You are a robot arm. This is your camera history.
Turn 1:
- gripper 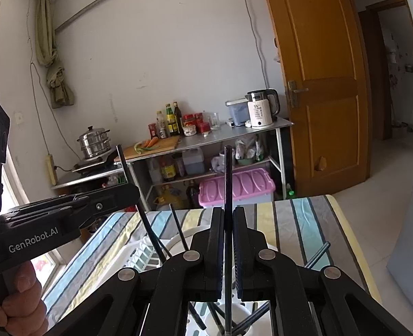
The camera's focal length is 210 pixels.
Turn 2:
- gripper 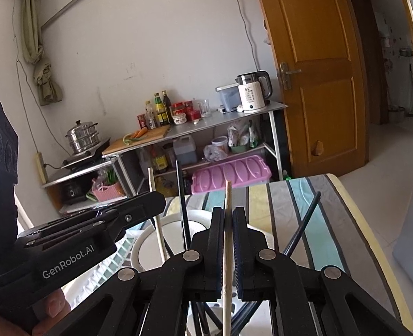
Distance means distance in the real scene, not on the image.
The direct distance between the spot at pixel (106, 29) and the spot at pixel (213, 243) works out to 1.94 metres.
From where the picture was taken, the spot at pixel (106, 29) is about 1.35 metres away.
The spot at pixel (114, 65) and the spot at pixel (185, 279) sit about 1.83 metres from each other.
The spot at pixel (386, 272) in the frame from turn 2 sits 0.18 metres from the camera.
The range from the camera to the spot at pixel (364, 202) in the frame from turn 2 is 1.19 metres.
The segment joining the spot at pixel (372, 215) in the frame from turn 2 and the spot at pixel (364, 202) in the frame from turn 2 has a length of 0.15 metres.
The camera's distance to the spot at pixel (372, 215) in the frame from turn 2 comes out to 1.06 metres.
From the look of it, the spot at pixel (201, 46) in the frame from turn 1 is 1.52 metres from the camera.
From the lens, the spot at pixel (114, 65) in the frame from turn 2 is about 1.48 metres away.
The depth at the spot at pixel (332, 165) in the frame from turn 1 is 1.53 metres.
